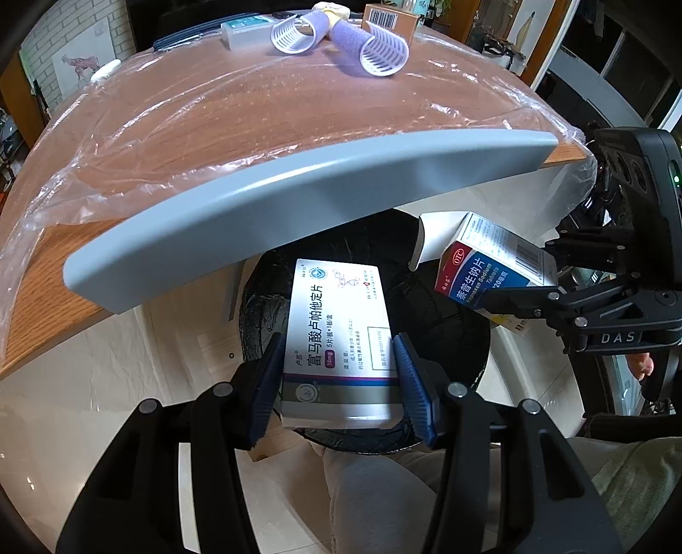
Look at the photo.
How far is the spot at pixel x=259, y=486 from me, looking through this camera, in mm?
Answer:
642
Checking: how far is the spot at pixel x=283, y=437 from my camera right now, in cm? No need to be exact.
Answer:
38
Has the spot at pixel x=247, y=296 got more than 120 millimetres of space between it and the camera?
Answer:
yes
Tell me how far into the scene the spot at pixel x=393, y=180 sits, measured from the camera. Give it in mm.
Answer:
95
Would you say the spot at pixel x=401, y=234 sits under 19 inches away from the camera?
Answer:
yes
